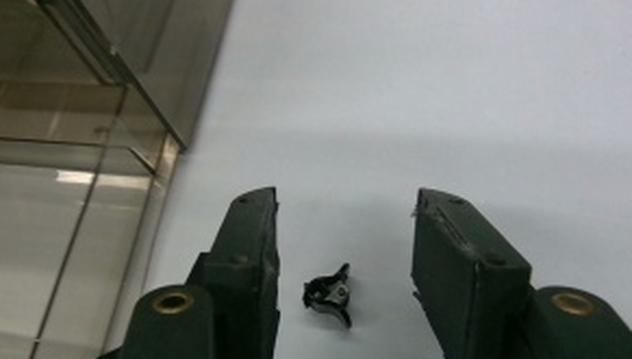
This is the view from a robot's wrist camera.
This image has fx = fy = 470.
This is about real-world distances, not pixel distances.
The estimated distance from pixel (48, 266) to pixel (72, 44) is seven centimetres.
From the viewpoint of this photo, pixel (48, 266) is fourteen centimetres away.
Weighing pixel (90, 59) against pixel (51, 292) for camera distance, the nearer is pixel (90, 59).
